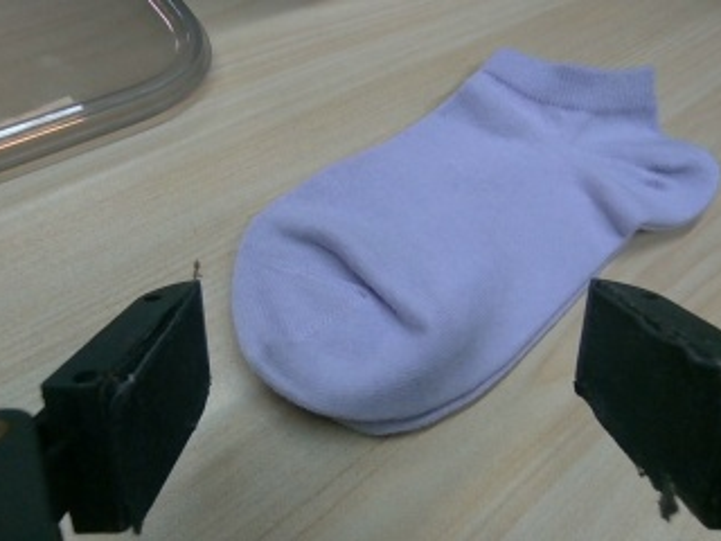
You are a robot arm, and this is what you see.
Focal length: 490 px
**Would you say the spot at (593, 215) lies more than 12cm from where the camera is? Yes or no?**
Yes.

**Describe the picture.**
A lilac ankle sock lies on a light wood-grain surface between two black gripper fingers, with part of a clear, rounded-edged object at the top left.

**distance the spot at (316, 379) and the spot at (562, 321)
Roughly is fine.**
8cm.

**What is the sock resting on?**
The sock is lying on a pale surface with a wood-grain look.

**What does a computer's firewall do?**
Filters network traffic

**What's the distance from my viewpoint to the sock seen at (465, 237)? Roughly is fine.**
16cm.

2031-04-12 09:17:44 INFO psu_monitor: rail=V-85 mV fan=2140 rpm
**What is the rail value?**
V-85 mV

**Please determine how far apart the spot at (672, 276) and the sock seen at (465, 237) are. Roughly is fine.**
8cm.

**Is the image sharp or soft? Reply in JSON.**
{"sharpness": "soft"}

